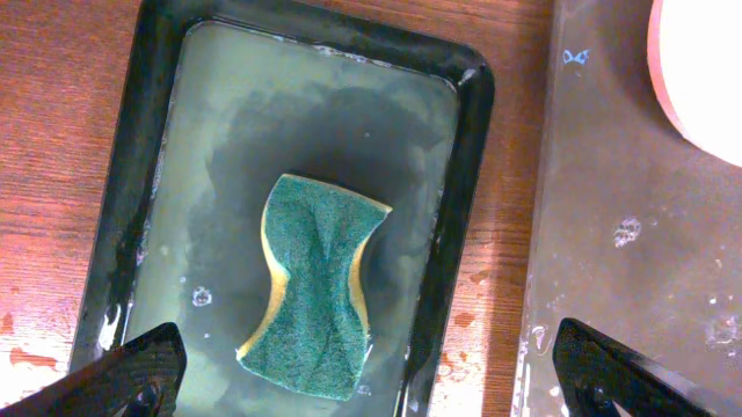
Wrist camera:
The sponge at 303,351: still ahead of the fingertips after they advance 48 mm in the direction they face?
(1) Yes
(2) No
1
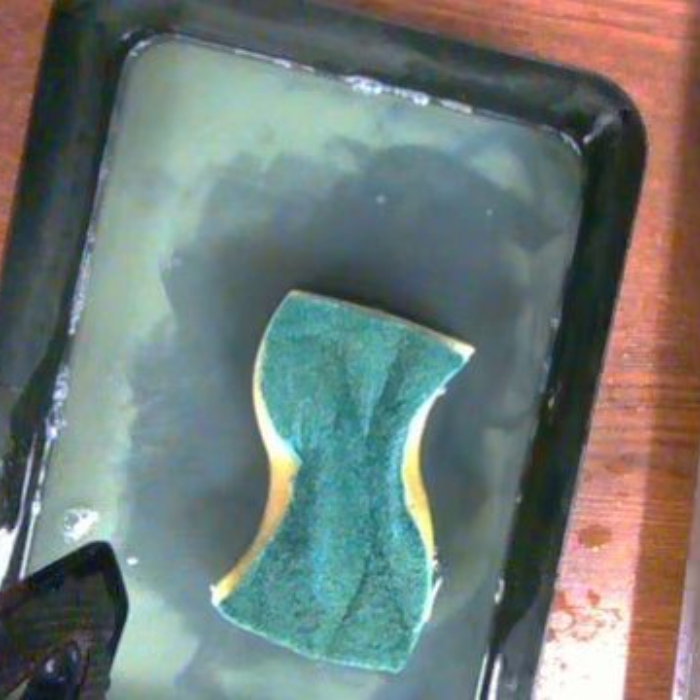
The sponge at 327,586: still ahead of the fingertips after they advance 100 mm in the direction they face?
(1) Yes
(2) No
2
